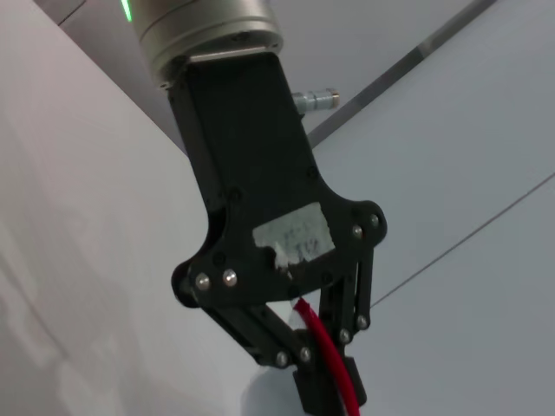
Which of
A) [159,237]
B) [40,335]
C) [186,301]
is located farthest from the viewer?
[159,237]

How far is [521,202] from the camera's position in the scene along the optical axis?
2.348 feet

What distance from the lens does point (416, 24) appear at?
0.994 metres

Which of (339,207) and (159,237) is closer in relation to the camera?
(339,207)

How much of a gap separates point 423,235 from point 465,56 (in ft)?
1.295

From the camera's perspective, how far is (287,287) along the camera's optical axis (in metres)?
0.219

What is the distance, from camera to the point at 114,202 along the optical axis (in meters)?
0.490

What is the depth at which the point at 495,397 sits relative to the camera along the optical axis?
58.0 cm

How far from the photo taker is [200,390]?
1.299ft

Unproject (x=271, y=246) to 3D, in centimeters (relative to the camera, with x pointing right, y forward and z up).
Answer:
(-0.5, 22.0, -1.6)

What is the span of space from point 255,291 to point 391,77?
90.0 centimetres

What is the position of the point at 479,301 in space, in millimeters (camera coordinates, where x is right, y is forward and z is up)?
(244, 660, -115)

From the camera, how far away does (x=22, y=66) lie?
52.1 centimetres

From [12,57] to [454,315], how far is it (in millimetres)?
575

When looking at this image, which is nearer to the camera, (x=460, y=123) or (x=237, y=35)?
(x=237, y=35)

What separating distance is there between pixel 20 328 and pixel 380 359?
49.6 centimetres

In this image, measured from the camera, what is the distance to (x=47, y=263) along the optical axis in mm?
345

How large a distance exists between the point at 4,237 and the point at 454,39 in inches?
36.22

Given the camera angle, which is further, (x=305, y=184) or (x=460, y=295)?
(x=460, y=295)

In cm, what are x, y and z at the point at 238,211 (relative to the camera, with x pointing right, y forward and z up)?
(-1.9, 21.7, -0.1)

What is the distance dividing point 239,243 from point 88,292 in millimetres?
190

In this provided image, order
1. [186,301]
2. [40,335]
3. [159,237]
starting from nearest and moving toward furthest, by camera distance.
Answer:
[186,301]
[40,335]
[159,237]

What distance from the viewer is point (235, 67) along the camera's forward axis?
0.753ft
